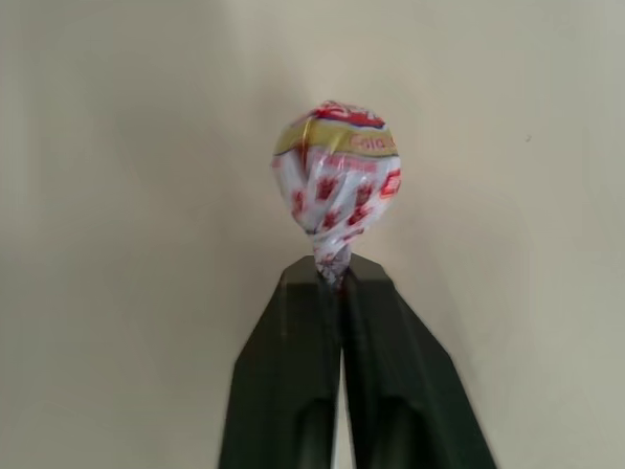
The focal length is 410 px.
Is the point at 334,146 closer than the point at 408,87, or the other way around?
the point at 334,146

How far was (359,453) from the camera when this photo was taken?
0.07m

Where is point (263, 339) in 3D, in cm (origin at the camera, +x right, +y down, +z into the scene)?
(-0.8, 1.7, 6.7)

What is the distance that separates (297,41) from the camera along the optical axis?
113mm

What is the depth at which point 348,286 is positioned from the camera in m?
0.07

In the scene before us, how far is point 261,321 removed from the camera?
0.227 feet

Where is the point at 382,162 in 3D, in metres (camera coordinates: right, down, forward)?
(0.014, -0.014, 0.082)

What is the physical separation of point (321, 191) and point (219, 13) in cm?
7.1

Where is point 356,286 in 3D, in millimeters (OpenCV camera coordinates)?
(8, 9, 74)

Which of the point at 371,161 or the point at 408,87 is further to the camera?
the point at 408,87

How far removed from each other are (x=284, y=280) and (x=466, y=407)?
3.7 centimetres

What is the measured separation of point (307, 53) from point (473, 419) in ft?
0.32

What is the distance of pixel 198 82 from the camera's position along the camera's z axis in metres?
0.11

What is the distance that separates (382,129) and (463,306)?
50 mm

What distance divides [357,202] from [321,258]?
1.3 centimetres

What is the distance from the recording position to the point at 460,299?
10.4 cm

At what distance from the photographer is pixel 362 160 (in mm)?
79

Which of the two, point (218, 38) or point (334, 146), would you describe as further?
point (218, 38)

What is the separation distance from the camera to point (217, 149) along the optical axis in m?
0.10

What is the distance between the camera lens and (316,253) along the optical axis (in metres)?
0.08

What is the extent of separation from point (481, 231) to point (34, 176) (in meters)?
0.11
